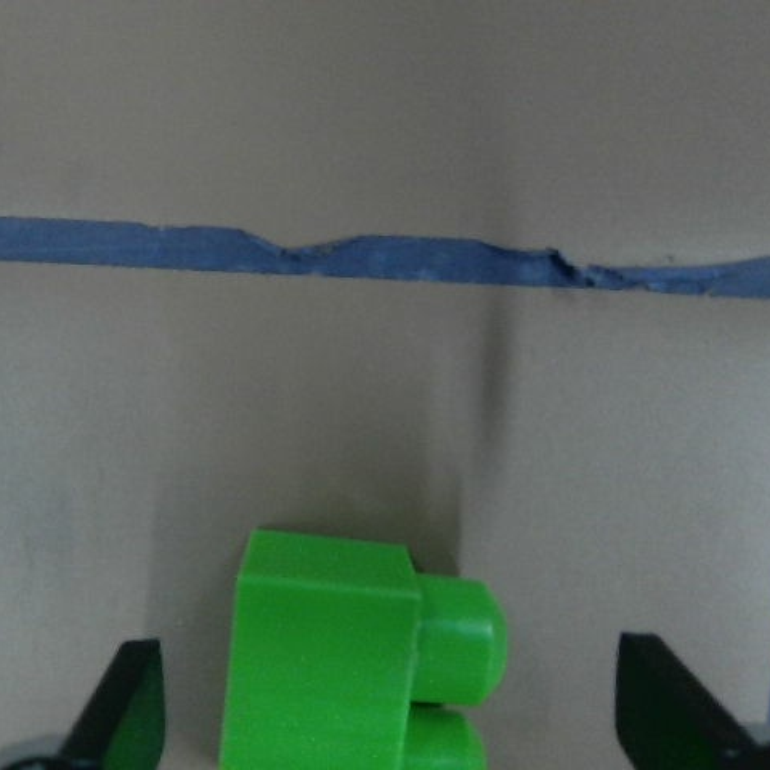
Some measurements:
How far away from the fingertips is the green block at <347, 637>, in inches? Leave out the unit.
0.6

